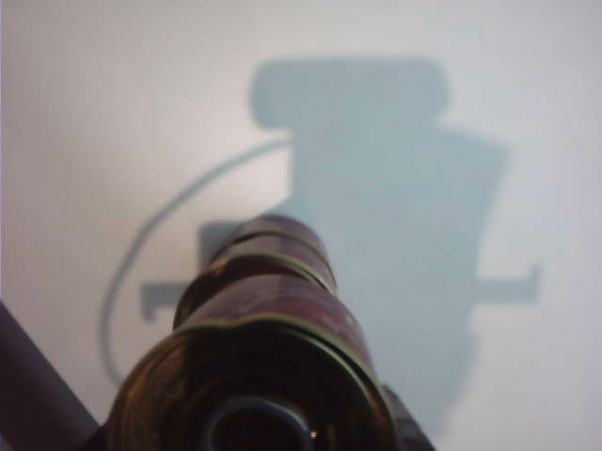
Please identify which of pixel column 290, row 384 and pixel column 453, row 68 is nearest the camera.
pixel column 290, row 384
Please identify which of pixel column 144, row 135 and pixel column 309, row 413 is nearest the camera.
pixel column 309, row 413
Please identify which of pixel column 125, row 201 and pixel column 277, row 320 is nearest the camera.
pixel column 277, row 320
distance camera pixel column 285, row 392
In cm, please.
7.9 centimetres
